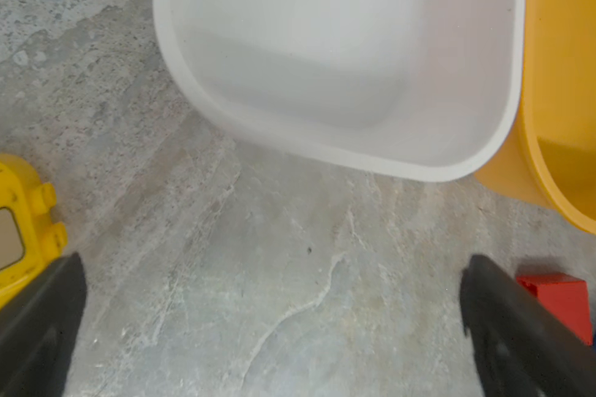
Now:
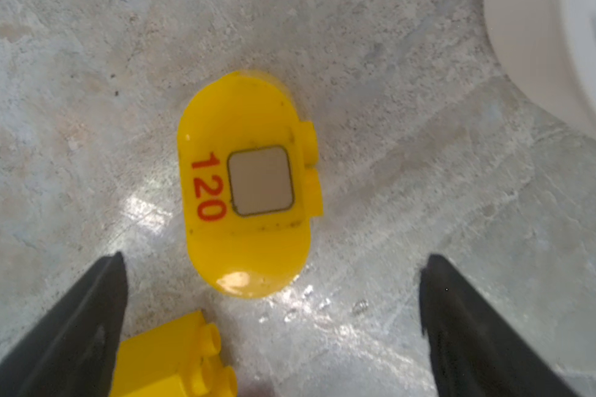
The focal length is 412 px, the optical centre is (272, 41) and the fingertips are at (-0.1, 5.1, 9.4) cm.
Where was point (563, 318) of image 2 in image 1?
[285, 269]
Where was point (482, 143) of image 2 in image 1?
[200, 157]
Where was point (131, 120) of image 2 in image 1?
out of view
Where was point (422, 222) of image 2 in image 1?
[166, 235]
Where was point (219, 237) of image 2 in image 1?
out of view
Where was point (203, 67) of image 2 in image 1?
out of view
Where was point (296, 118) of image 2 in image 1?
[21, 180]
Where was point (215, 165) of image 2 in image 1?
out of view
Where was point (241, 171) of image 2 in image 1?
out of view
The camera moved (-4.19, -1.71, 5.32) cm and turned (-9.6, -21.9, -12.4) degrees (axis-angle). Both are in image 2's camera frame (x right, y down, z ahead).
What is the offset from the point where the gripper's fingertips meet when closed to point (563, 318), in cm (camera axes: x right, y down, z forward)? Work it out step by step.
In image 1: (285, 269)
Lens distortion: small
Without the rotation = (285, 269) rotated by (9.6, 21.9, 12.4) degrees = (401, 211)
Disparity in x = 401 - 563 = -162 px
Pixels from centre = 401 - 272 = 129 px
Depth = (focal length * move right - pixels from centre * move ahead) / disparity = (412 * (-4.19) - 129 * 5.32) / (-162) = (-1726.28 - 686.28) / (-162) = -2412.56 / (-162) = 14.9 cm
Right of the camera ≈ 10.6 cm
Down from the camera ≈ 9.4 cm
Offset = (right, down, depth) - fingertips = (10.6, 9.4, 14.9) - (-0.1, 5.1, 9.4) = (10.7, 4.3, 5.5) cm
Between the fingers? no
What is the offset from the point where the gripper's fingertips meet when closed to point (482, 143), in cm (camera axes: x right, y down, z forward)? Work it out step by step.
In image 1: (200, 157)
Lens distortion: small
Without the rotation = (200, 157) rotated by (9.6, 21.9, 12.4) degrees = (343, 84)
Disparity in x = 343 - 482 = -139 px
Pixels from centre = 343 - 272 = 71 px
Depth = (focal length * move right - pixels from centre * move ahead) / disparity = (412 * (-4.19) - 71 * 5.32) / (-139) = (-1726.28 - 377.72) / (-139) = -2104 / (-139) = 15.1 cm
Right of the camera ≈ 7.7 cm
Down from the camera ≈ 3.5 cm
Offset = (right, down, depth) - fingertips = (7.7, 3.5, 15.1) - (-0.1, 5.1, 9.4) = (7.8, -1.6, 5.7) cm
Between the fingers? no
